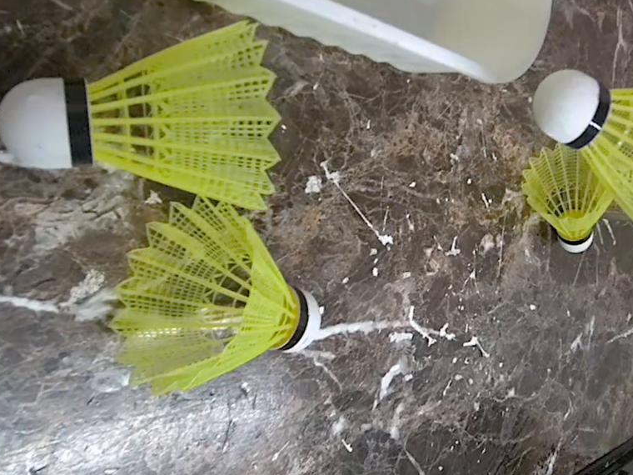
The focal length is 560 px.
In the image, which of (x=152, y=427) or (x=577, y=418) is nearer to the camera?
(x=152, y=427)

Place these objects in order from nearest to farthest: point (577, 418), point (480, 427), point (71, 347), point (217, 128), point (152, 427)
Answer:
point (217, 128) < point (71, 347) < point (152, 427) < point (480, 427) < point (577, 418)

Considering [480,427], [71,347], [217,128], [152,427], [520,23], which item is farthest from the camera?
[480,427]

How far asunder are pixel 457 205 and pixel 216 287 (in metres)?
0.161

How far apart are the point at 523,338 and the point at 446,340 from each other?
0.091 metres

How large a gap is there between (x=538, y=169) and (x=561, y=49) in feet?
0.307

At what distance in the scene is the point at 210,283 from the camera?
0.793 feet

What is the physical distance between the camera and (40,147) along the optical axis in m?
0.182

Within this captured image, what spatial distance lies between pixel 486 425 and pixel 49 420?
270 millimetres

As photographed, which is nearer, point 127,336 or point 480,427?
point 127,336

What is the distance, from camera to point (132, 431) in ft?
0.768

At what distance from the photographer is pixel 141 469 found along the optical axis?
0.239 m

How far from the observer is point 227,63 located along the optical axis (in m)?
0.186

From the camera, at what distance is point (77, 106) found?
0.182 m

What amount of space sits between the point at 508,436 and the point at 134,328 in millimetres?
286

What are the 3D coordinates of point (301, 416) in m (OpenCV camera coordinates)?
(-0.005, 0.079, 0.282)

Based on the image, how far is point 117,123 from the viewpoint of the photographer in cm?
18.5

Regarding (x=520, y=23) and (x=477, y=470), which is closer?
(x=520, y=23)

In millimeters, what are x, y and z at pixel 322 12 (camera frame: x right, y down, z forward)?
(3, -69, 180)

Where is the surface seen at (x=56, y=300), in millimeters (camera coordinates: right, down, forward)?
(-87, 19, 212)

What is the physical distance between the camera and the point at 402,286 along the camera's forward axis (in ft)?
1.029

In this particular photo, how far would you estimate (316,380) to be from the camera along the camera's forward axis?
0.936 feet

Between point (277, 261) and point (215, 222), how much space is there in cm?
4.8
